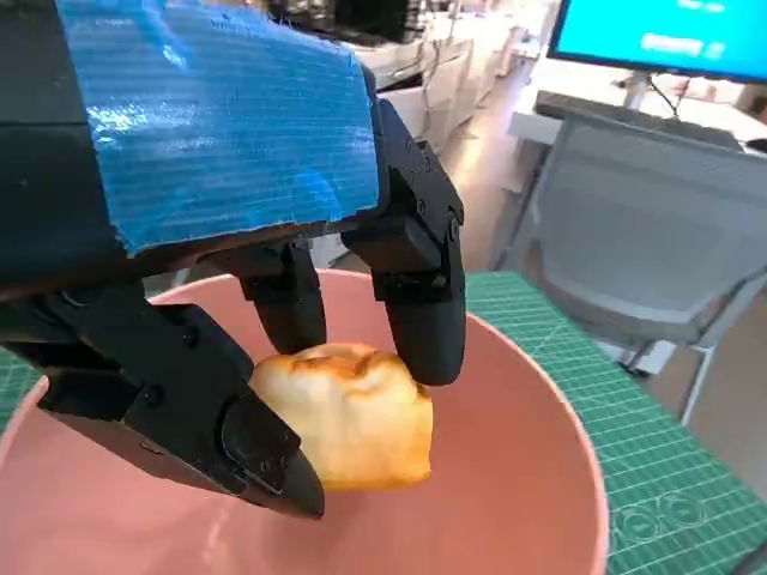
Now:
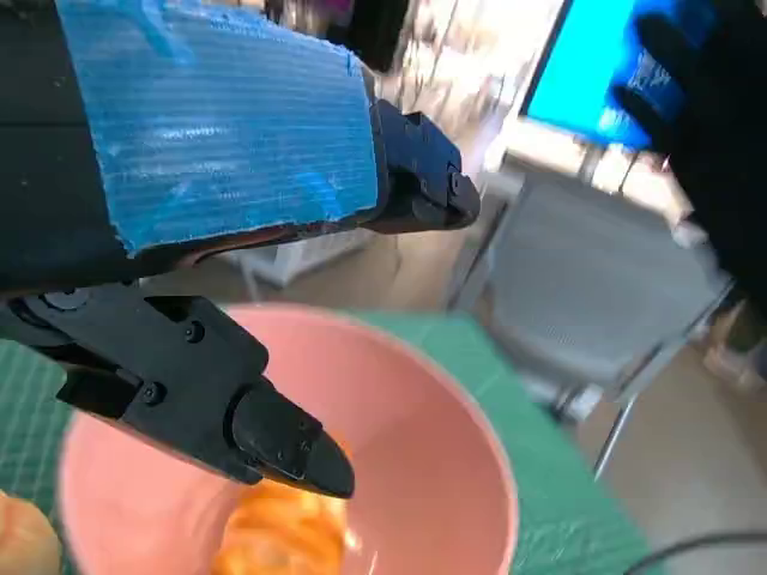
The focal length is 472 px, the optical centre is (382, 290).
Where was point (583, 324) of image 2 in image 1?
[646, 270]
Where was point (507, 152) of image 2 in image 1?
[540, 93]
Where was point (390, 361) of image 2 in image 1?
hidden
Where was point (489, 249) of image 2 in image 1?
[533, 200]
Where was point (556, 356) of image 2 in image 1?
[619, 309]
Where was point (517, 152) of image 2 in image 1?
[551, 92]
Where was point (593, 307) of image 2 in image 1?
[656, 250]
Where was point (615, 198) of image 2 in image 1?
[670, 127]
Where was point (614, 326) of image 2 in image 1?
[682, 268]
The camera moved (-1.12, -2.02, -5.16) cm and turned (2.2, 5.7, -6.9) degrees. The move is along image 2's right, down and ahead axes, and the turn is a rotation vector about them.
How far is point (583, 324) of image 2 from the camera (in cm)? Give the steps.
Match in image 1: (646, 270)
Lens distortion: small
Corrected for the turn = (646, 270) rotated by (-2.2, -5.7, 6.9) degrees = (587, 316)
Disparity in y = 316 - 324 = -8 px, too small to triangulate
Depth ≈ 104.8 cm
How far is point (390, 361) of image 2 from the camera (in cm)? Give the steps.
Match in image 1: hidden, so can't triangulate
Depth ≈ 30.5 cm
